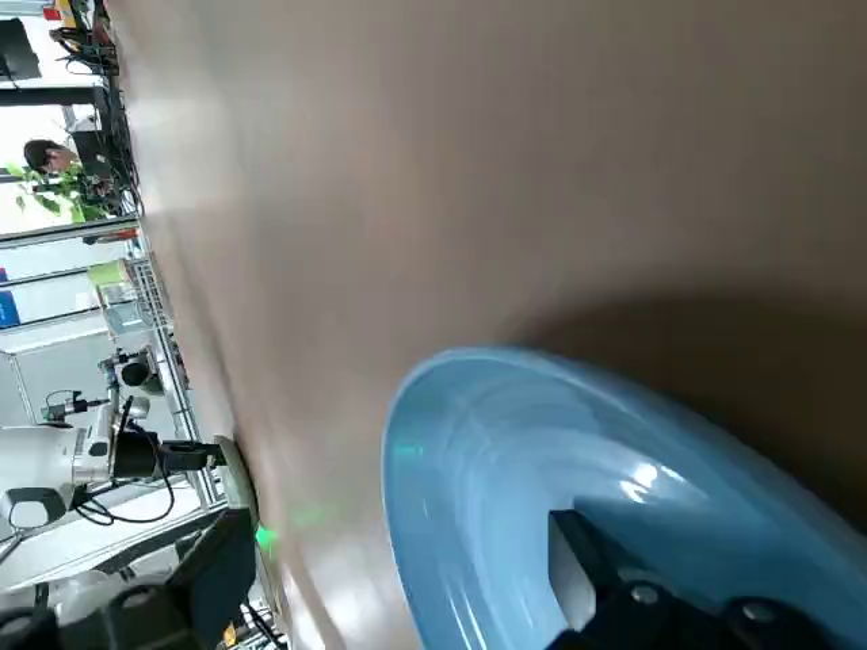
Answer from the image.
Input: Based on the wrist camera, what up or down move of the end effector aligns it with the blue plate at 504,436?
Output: In the tool frame, the up-or-down offset from the tool line to the blue plate at 504,436 is 0.9 inches up.
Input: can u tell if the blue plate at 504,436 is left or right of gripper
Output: Horizontally, the blue plate at 504,436 is offset from the gripper to the right.
